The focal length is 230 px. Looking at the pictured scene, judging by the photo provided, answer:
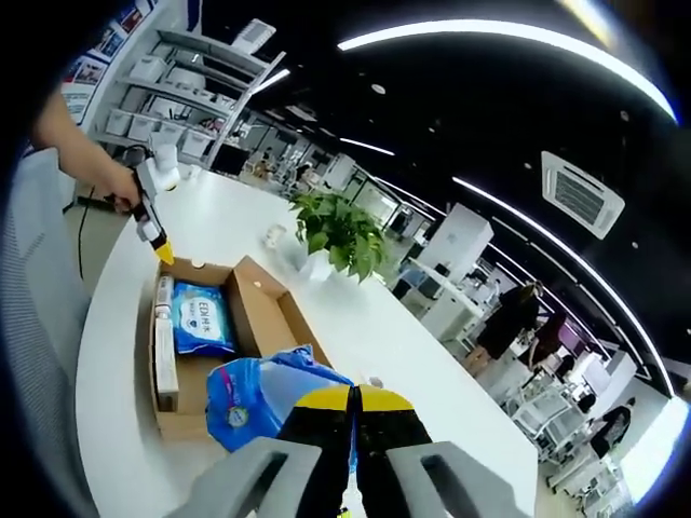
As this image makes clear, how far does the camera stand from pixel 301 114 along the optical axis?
4729 mm

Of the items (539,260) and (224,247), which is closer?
(224,247)

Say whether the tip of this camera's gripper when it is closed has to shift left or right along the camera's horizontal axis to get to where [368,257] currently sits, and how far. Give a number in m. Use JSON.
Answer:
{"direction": "right", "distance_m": 0.036}

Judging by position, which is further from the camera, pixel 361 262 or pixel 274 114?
pixel 274 114

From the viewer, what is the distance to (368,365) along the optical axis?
1.833ft

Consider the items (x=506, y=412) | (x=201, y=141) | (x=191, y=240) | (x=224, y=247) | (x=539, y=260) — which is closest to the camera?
(x=191, y=240)

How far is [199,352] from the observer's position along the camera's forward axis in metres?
0.27

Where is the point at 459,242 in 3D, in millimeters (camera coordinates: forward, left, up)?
(5326, -2675, 920)

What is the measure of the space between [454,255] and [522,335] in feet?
10.88

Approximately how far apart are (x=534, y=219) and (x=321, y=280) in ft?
13.38

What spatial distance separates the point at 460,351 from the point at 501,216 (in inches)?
137.34

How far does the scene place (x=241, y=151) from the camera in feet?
7.36

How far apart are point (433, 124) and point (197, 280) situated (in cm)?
375.5

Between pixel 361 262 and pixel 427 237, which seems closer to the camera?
pixel 361 262

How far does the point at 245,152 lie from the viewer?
90.49 inches

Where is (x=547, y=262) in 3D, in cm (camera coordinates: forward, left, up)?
(411.9, -477.2, 38.8)

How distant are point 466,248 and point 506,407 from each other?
13.640ft

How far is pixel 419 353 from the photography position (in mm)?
785

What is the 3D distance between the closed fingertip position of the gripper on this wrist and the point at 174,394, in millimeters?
237

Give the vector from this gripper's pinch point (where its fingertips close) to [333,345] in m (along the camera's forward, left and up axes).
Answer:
(0.422, 0.063, -0.112)

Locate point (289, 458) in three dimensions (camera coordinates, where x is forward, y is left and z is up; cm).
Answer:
(5.0, 1.9, -5.3)

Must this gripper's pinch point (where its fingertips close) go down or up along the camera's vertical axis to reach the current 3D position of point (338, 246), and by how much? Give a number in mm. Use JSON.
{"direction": "up", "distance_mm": 155}

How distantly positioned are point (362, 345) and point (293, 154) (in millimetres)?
6363

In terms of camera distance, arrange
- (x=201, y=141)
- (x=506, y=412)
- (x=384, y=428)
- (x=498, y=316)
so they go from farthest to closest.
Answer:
(x=498, y=316), (x=506, y=412), (x=201, y=141), (x=384, y=428)

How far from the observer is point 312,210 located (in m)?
0.71

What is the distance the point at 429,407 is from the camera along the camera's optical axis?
1.732 feet

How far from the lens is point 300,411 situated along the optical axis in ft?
0.26
